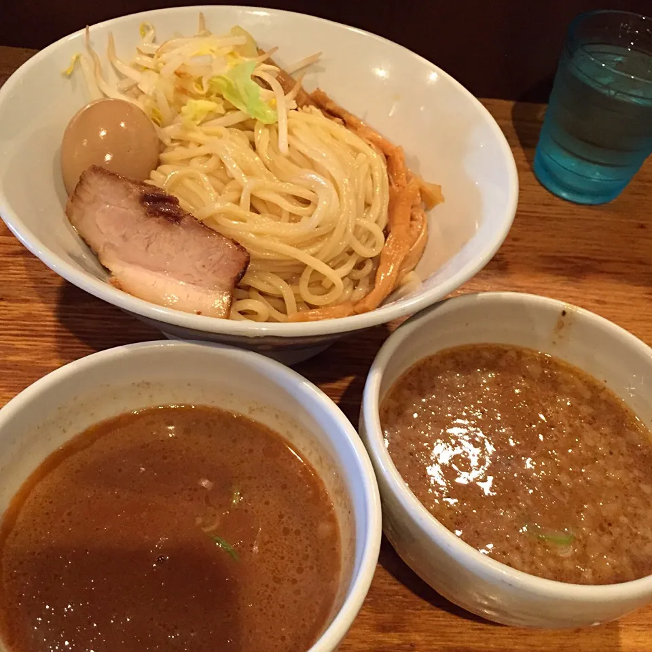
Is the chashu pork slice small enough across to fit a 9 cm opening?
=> yes
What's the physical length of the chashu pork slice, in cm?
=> I make the chashu pork slice about 8.4 cm.
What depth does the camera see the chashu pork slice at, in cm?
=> It's roughly 42.9 cm from the lens.
